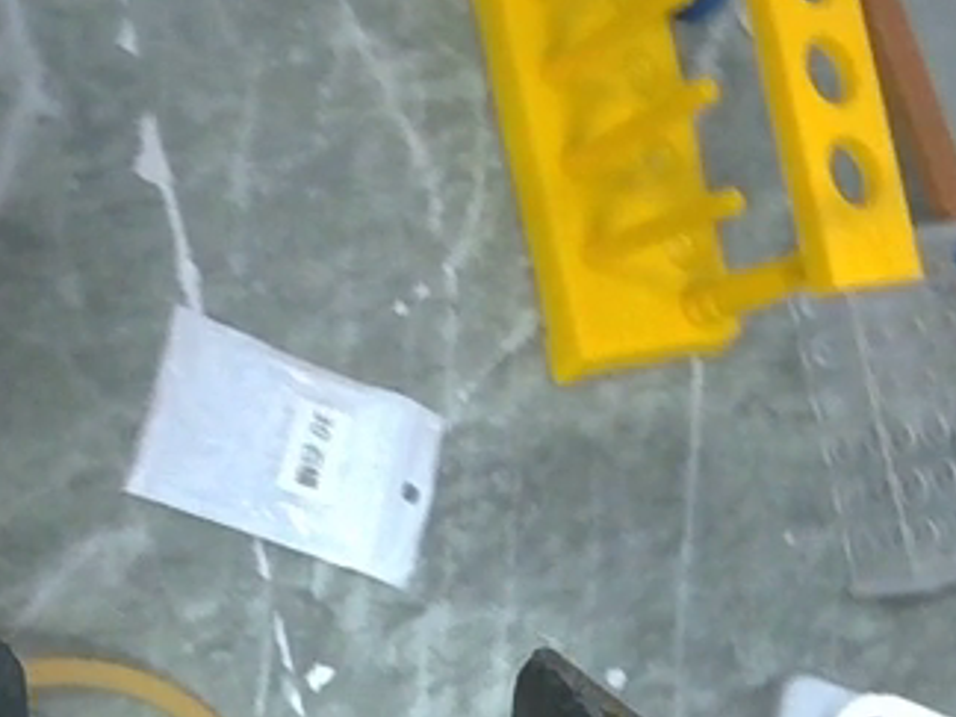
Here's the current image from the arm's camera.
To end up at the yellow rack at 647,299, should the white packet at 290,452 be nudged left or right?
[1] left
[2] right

2

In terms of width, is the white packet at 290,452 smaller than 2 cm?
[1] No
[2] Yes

1

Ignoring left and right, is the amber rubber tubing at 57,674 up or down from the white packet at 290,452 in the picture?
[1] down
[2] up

1

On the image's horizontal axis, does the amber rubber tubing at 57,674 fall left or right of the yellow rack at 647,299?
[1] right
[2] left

2

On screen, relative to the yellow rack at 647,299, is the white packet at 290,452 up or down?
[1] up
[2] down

2

